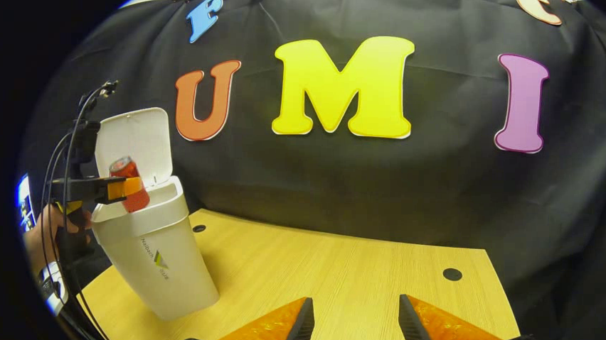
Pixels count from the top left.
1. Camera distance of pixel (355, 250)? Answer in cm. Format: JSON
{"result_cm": 57.6}
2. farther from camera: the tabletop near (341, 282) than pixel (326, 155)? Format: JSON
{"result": false}
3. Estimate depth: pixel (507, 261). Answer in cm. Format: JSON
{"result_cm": 43.6}
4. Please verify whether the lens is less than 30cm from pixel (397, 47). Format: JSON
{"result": false}
